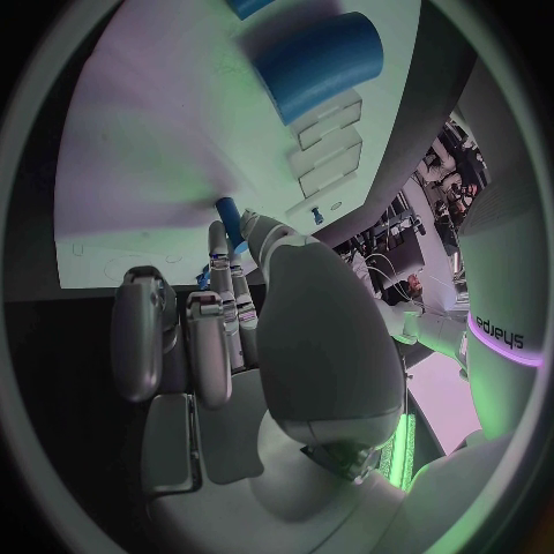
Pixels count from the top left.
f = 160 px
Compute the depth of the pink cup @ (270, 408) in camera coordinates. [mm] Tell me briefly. This image doesn't seem to have a pink cup in it.
